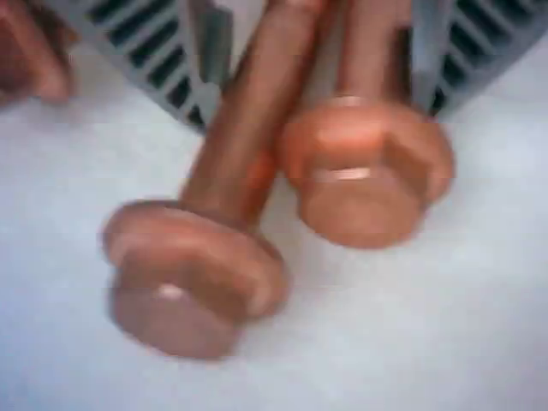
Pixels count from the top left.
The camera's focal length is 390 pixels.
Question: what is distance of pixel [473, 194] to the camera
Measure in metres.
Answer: about 0.117 m

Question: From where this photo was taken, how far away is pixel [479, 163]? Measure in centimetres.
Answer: about 11.3 cm

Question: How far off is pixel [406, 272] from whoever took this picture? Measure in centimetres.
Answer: about 12.9 cm

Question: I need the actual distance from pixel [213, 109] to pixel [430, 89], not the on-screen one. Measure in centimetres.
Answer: about 5.1 cm

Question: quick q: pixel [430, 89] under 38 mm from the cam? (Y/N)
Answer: N

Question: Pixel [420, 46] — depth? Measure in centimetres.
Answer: about 8.8 cm

